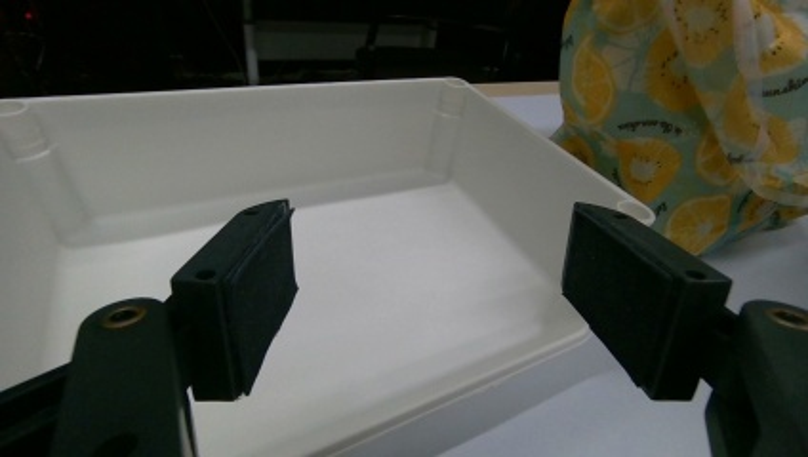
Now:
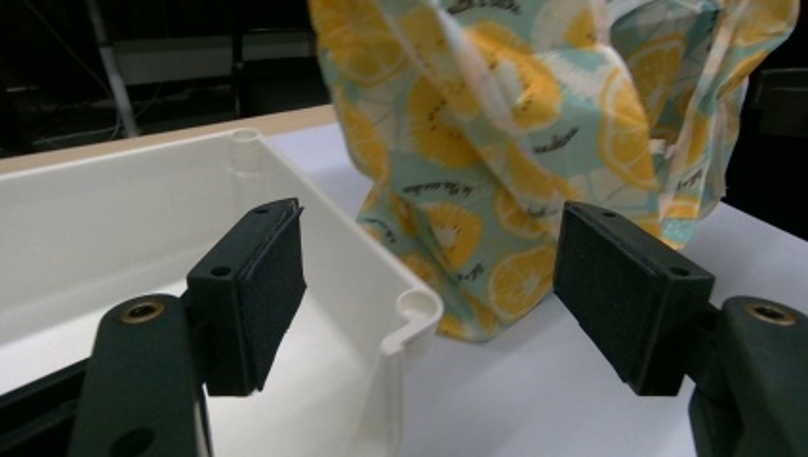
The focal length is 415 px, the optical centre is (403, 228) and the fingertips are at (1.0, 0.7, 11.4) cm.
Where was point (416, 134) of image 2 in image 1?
[649, 77]
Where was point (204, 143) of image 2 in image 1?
[415, 85]
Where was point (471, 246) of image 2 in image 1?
[664, 184]
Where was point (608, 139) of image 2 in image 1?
out of view
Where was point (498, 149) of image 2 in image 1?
[718, 96]
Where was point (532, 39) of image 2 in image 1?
[784, 1]
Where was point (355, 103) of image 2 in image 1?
[600, 49]
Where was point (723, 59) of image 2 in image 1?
out of view
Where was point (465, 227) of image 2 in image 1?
[666, 164]
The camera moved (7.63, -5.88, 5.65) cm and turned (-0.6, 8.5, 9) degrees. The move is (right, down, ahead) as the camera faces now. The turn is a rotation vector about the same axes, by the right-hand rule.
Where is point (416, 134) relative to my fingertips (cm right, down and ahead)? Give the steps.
In image 1: (649, 77)
Lens distortion: small
With the camera's turn undone = (649, 77) rotated by (0.6, -8.5, -9) degrees = (549, 53)
Disparity in x = 549 - 416 = 133 px
Pixels from centre = 549 - 403 = 146 px
Depth = (focal length * move right - pixels from centre * move ahead) / disparity = (415 * 7.63 - 146 * 5.65) / 133 = (3166.45 - 824.9) / 133 = 2341.55 / 133 = 17.6 cm
Right of the camera = (x - centre x) * depth / focal length = (416 - 403) * 17.6 / 415 = 0.6 cm
Down from the camera = (y - centre y) * depth / focal length = (134 - 228) * 17.6 / 415 = -4.0 cm
Offset = (right, down, depth) - fingertips = (0.6, -4.0, 17.6) - (1.0, 0.7, 11.4) = (-0.4, -4.7, 6.2) cm
Would the fingertips close on that exact spot? no
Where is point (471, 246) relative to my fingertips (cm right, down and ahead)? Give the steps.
In image 1: (664, 184)
Lens distortion: small
With the camera's turn undone = (664, 184) rotated by (0.6, -8.5, -9) degrees = (576, 150)
Disparity in x = 576 - 471 = 105 px
Pixels from centre = 576 - 403 = 173 px
Depth = (focal length * move right - pixels from centre * move ahead) / disparity = (415 * 7.63 - 173 * 5.65) / 105 = (3166.45 - 977.45) / 105 = 2189 / 105 = 20.8 cm
Right of the camera = (x - centre x) * depth / focal length = (471 - 403) * 20.8 / 415 = 3.4 cm
Down from the camera = (y - centre y) * depth / focal length = (246 - 228) * 20.8 / 415 = 0.9 cm
Offset = (right, down, depth) - fingertips = (3.4, 0.9, 20.8) - (1.0, 0.7, 11.4) = (2.4, 0.2, 9.4) cm
Would the fingertips close on that exact spot? no
